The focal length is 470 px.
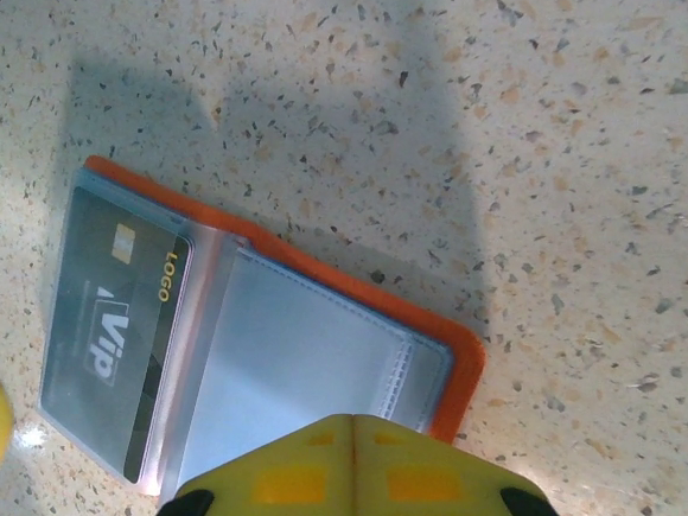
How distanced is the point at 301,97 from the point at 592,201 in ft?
0.247

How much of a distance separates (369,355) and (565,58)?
0.253ft

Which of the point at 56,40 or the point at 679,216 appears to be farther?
the point at 56,40

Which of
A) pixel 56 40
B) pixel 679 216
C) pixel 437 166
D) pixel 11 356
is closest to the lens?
pixel 679 216

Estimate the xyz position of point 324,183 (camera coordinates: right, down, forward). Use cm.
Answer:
(-0.5, -2.0, 12.3)

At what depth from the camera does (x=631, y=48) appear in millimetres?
90

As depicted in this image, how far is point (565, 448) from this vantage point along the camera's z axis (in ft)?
0.333

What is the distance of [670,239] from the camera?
9.0 cm

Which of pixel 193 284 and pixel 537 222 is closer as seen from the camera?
pixel 537 222

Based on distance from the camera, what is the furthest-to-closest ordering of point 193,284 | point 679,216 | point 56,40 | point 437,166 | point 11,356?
1. point 11,356
2. point 56,40
3. point 193,284
4. point 437,166
5. point 679,216

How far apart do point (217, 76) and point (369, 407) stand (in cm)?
10.2

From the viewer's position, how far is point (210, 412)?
0.136 m

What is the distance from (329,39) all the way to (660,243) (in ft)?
0.293

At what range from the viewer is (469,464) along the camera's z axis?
0.226 ft

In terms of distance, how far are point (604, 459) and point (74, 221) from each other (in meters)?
0.166

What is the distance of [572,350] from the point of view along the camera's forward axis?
99 millimetres

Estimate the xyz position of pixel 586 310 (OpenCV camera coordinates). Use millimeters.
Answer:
(52, 11, 97)

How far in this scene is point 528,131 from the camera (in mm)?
100

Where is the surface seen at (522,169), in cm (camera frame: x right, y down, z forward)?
(3.9, -1.9, 10.1)

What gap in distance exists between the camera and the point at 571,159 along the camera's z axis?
3.80 inches

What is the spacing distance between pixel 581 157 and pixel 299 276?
70 millimetres

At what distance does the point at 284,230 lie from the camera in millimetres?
130

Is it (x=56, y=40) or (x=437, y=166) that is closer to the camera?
(x=437, y=166)
